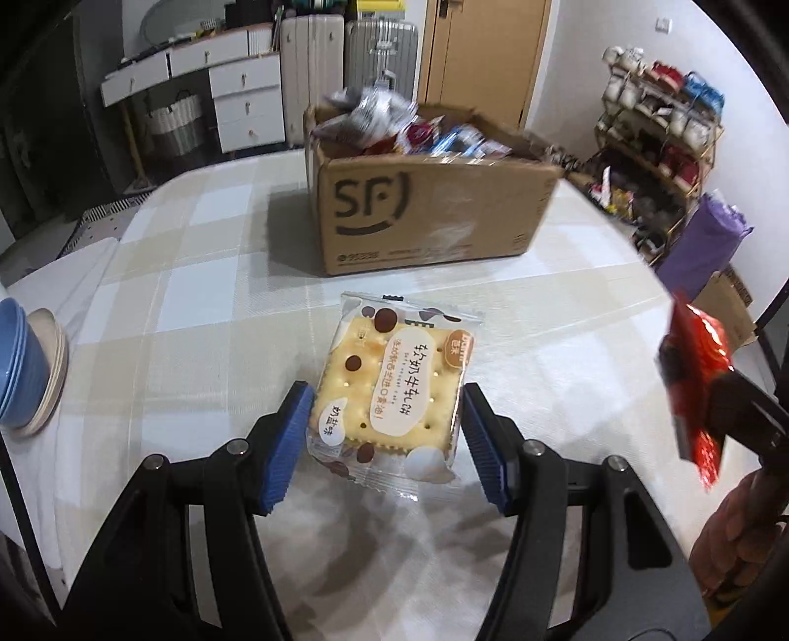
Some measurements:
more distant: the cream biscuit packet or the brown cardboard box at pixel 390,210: the brown cardboard box
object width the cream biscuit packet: 5.7 centimetres
